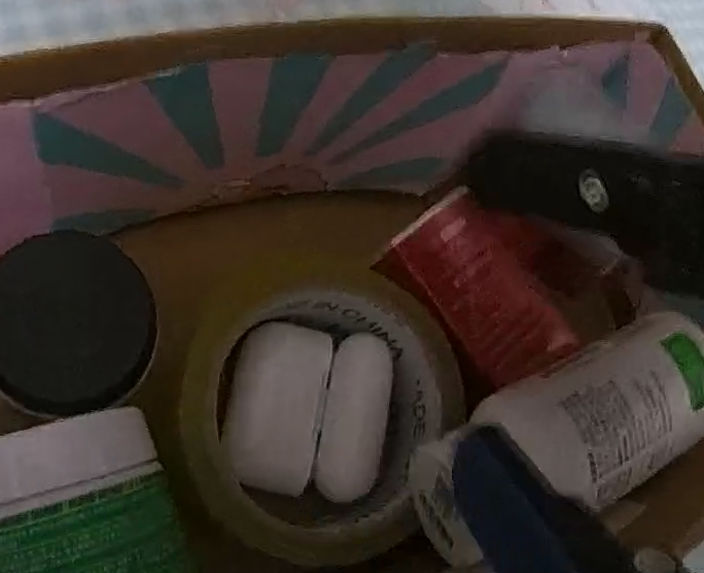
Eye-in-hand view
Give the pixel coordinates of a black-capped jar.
(65, 325)
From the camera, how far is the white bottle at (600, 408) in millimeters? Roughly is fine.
approximately 175 mm
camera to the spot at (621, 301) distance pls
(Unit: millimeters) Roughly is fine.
approximately 292 mm
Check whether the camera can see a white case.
yes
